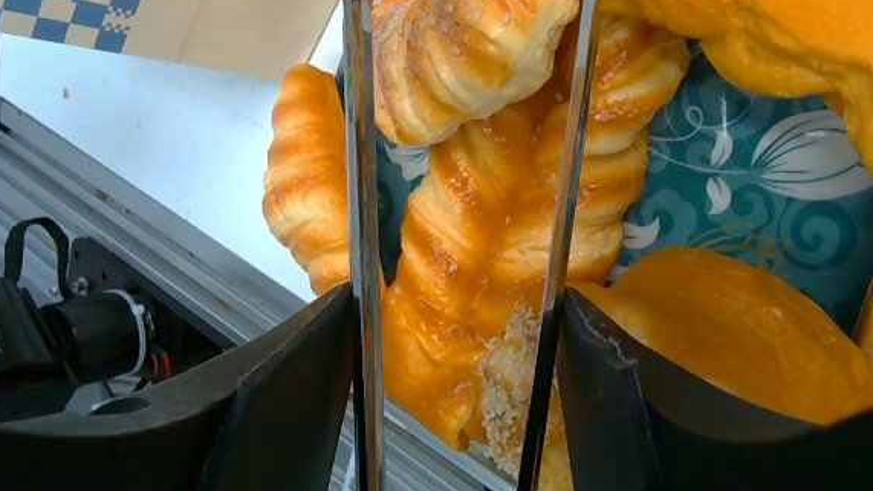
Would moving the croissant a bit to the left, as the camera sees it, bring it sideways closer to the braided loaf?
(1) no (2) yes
(1)
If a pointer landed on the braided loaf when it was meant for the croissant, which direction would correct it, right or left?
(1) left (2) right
(1)
